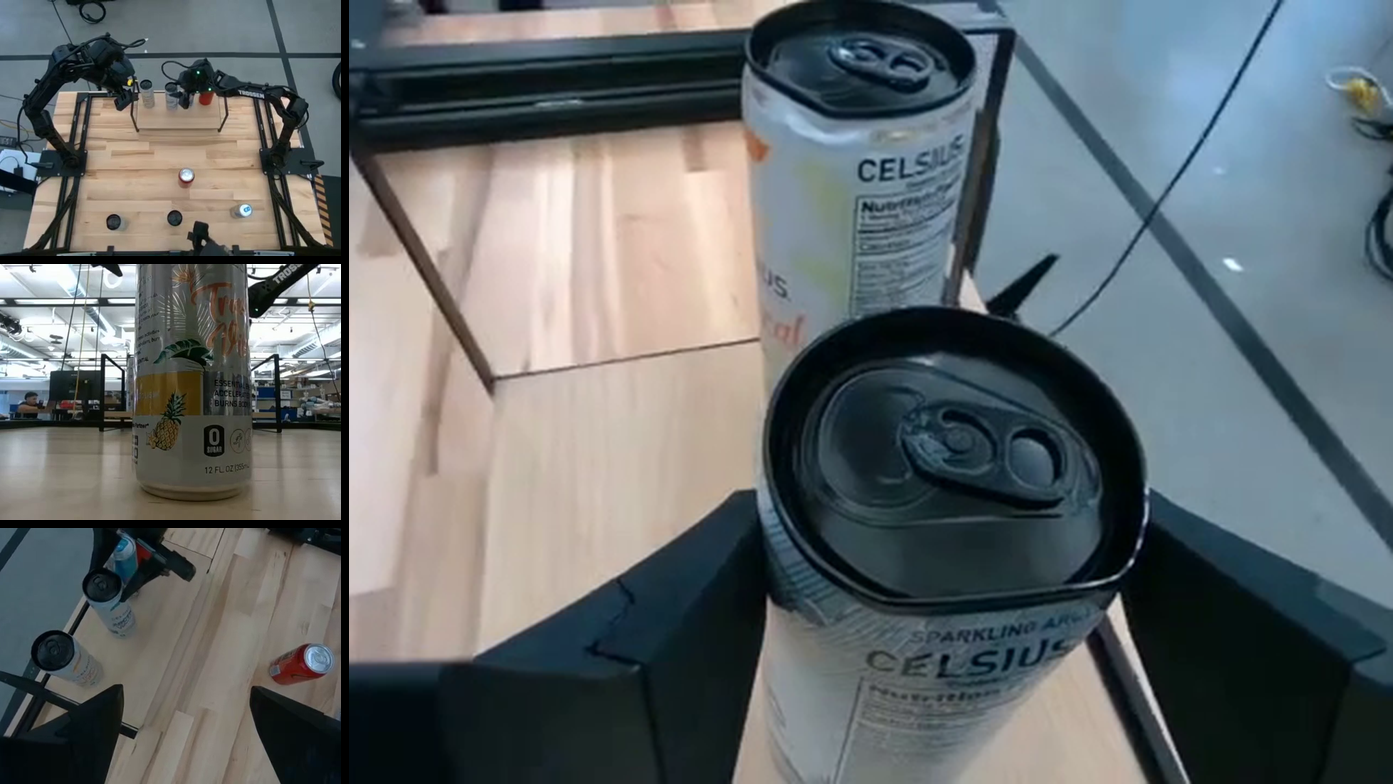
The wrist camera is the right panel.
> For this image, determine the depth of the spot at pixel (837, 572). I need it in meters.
about 0.090 m
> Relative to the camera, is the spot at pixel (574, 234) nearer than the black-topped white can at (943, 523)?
no
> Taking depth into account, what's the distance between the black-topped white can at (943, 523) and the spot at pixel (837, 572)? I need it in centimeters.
about 1.6 cm
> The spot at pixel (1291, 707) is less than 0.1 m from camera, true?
yes
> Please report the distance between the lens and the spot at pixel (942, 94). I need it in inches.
about 6.3 in
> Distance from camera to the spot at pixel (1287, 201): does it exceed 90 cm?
yes
